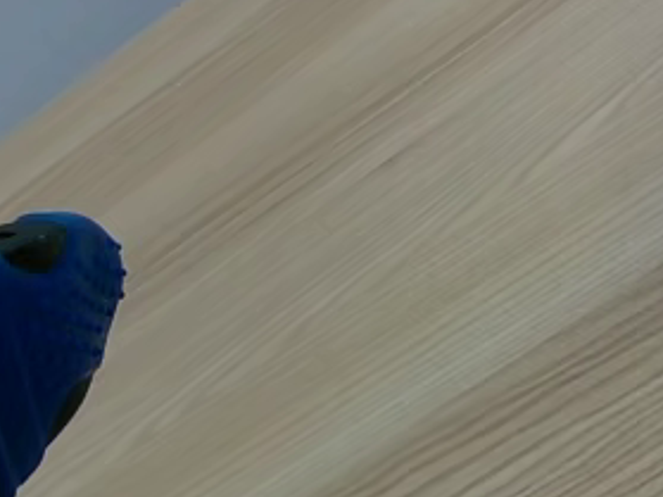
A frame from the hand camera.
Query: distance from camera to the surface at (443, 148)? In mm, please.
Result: Roughly 463 millimetres.
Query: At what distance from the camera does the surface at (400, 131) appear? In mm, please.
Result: Roughly 485 millimetres.
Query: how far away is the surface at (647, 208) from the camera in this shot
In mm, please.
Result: Roughly 383 millimetres.
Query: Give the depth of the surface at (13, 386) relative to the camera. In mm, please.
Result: Roughly 95 millimetres.
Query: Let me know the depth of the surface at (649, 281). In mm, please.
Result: Roughly 367 millimetres.
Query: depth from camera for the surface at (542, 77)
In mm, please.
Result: Roughly 449 millimetres.
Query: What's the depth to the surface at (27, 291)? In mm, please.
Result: Roughly 95 millimetres.
